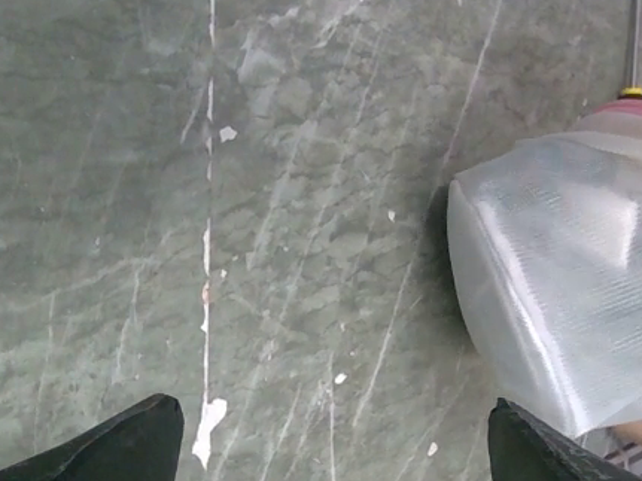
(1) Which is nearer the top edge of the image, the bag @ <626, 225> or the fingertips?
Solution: the bag @ <626, 225>
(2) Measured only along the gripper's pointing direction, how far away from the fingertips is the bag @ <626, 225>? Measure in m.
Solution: 0.144 m
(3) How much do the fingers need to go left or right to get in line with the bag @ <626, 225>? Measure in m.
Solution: 0.127 m right
